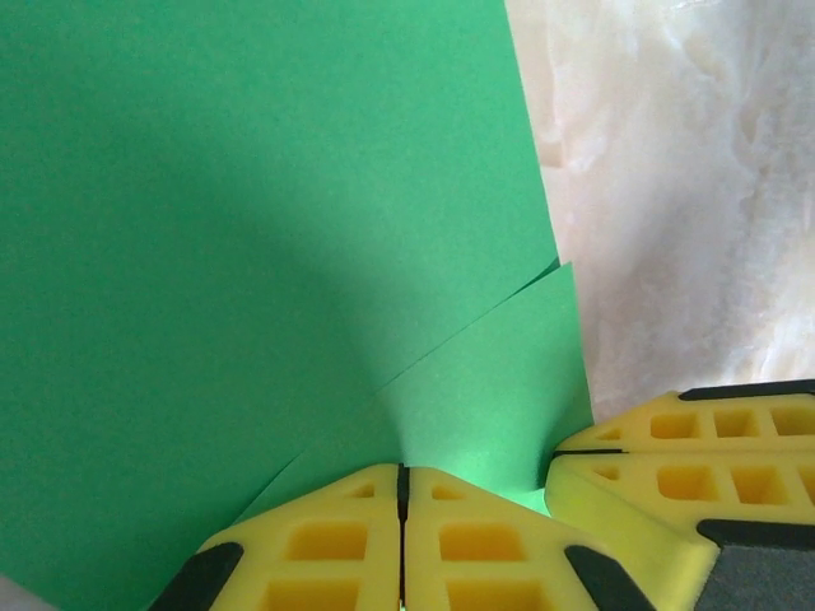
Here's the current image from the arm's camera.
left shift needed to align gripper with the green sheet at (264,200)?
Yes.
If I want the jaws centered on the green sheet at (264,200) vertically in the wrist view, how far up or down do I go in centimetres? Roughly is fine. Answer in a sentence.
Viewed through the wrist-mounted camera, the green sheet at (264,200) is displaced vertically from the gripper's boresight by 6 cm up.
